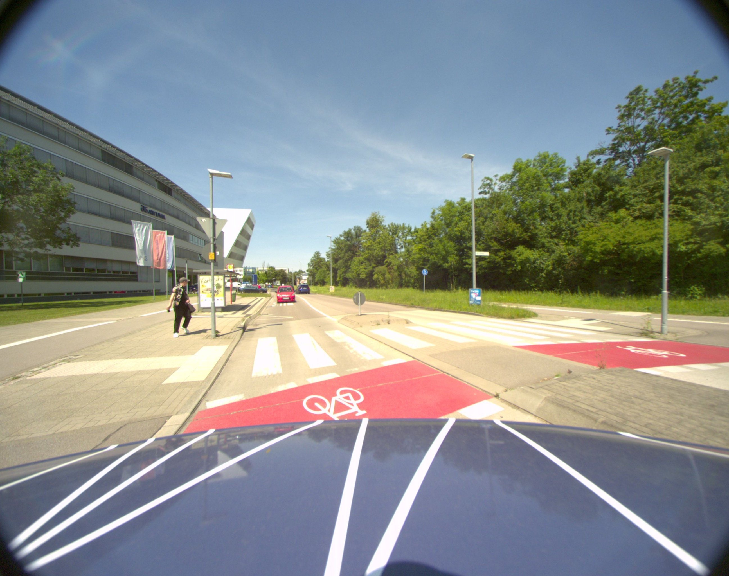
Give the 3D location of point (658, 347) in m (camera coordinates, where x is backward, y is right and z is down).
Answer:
(-6.49, 7.42, 1.44)

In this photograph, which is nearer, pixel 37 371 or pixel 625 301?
pixel 37 371

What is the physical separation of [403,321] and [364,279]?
156 ft

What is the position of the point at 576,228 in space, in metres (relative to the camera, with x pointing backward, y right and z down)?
(-19.10, 15.70, -4.67)

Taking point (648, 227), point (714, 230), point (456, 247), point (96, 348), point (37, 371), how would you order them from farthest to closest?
point (456, 247)
point (648, 227)
point (714, 230)
point (96, 348)
point (37, 371)

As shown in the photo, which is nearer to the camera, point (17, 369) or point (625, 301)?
point (17, 369)

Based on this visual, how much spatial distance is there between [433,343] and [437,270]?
24.6 m

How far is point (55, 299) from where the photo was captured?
25690mm

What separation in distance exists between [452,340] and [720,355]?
573 centimetres

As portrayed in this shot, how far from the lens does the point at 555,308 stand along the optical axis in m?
14.8

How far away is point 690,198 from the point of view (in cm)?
1507

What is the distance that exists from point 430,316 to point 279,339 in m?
8.25

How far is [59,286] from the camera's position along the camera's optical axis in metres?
26.0

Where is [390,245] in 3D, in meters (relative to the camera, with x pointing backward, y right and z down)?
(-47.75, 4.60, -8.48)

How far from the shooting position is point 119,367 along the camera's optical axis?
5.33m

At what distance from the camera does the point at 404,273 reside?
40.6 m

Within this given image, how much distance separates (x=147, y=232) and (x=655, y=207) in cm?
3819

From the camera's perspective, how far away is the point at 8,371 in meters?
5.01

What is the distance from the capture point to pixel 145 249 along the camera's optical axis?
920 inches

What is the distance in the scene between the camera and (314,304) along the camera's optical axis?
2149 centimetres

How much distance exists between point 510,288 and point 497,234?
208 inches

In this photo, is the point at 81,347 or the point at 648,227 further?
the point at 648,227

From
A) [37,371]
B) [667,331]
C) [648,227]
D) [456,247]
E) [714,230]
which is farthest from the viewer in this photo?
[456,247]
